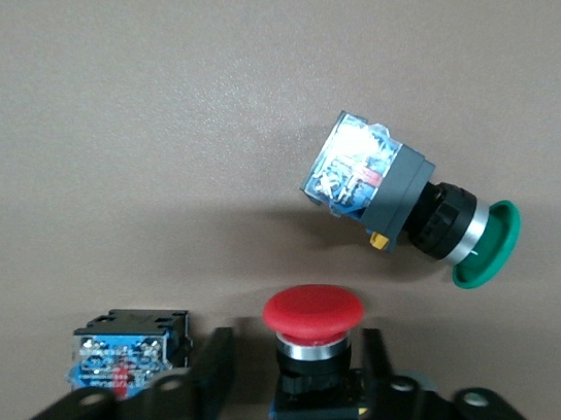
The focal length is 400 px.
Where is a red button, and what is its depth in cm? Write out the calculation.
Position in the image: (312, 315)
Edge pixels: (263, 315), (363, 315)
Span in the image = 363 - 263 = 100 px
Real span ~ 3.8 cm
Distance from the camera = focal length * real span / span in the image = 400 * 3.8 / 100 = 15.2 cm
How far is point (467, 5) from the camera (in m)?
0.170
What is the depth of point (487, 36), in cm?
17.1
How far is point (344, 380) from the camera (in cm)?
15.5
